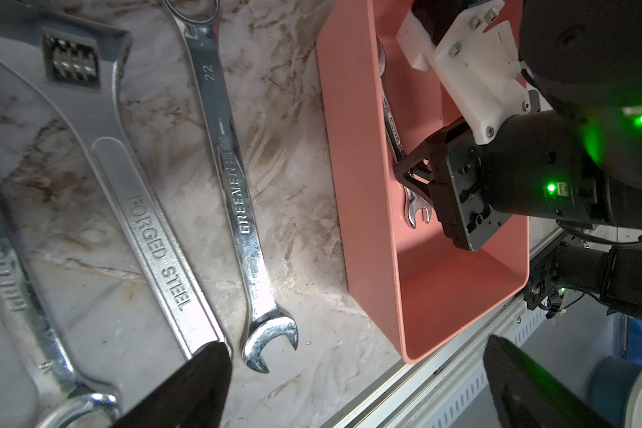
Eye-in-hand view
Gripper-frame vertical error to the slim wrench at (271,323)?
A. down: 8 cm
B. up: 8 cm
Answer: A.
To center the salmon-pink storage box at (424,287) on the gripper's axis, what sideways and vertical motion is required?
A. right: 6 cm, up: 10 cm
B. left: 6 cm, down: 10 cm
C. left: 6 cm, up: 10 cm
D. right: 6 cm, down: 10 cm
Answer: D.
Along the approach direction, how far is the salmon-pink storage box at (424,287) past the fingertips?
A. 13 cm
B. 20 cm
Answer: A.
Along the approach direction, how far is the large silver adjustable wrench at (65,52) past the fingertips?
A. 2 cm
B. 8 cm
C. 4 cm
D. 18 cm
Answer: B.
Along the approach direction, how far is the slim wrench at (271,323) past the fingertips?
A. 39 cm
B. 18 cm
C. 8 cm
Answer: C.
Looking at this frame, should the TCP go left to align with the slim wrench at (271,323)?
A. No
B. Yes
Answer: B.
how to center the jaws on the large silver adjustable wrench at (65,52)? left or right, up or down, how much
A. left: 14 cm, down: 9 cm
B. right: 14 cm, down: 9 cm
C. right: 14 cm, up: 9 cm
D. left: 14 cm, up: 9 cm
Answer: D.
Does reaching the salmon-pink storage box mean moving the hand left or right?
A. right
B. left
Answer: A.
